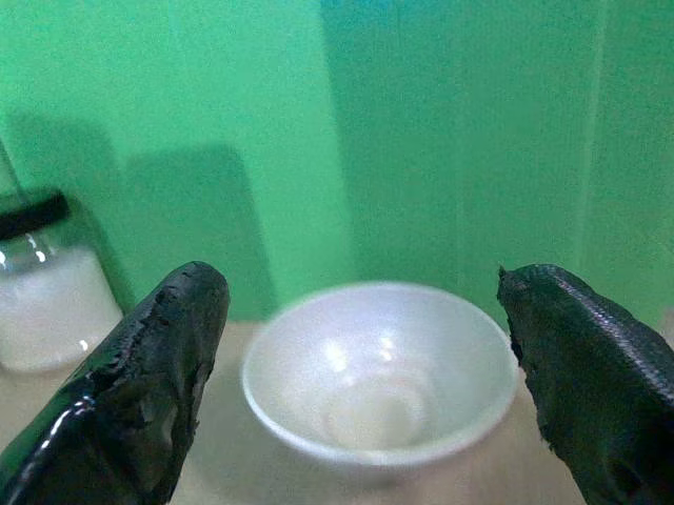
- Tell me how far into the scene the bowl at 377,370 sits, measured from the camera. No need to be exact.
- 29 centimetres
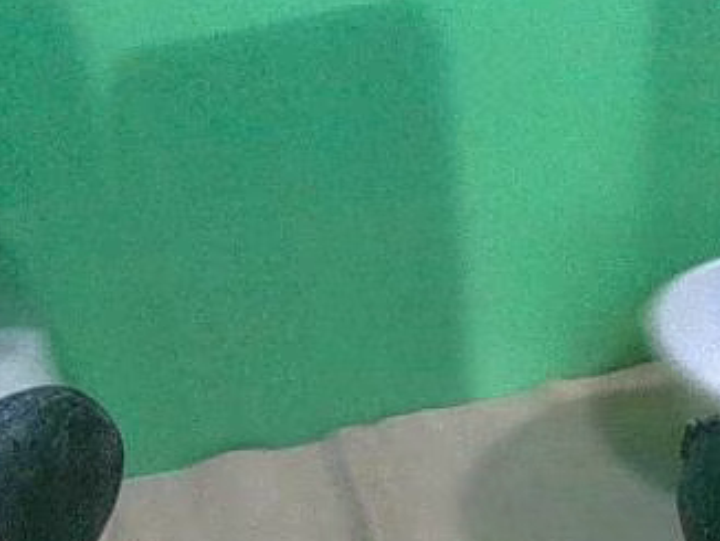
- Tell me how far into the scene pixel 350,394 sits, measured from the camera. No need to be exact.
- 38 centimetres
